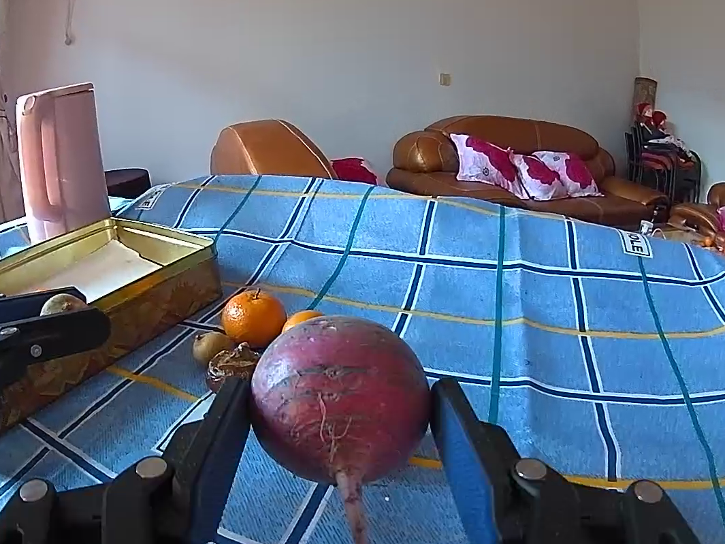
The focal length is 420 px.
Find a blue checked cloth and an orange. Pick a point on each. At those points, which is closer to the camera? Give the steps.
Blue checked cloth: pixel (618, 367), depth ≈ 25.7 cm
Orange: pixel (255, 314), depth ≈ 28.8 cm
Compare the depths: 25.7 < 28.8
Closer to the camera: blue checked cloth
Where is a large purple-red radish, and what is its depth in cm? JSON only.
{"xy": [342, 404], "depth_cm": 9.8}
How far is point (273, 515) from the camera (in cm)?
17.1
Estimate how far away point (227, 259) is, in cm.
43.3
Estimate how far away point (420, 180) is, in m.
2.415
